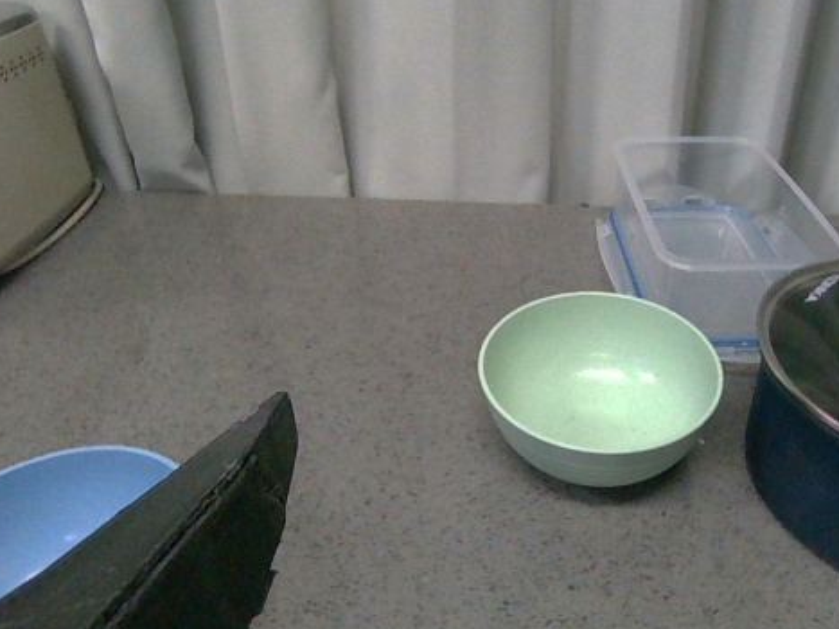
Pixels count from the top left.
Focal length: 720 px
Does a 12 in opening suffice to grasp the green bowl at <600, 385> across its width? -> yes
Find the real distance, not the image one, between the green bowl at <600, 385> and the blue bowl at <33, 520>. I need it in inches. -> 12.1 in
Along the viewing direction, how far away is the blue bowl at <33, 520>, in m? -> 0.341 m
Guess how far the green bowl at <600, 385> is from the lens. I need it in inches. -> 17.7 in
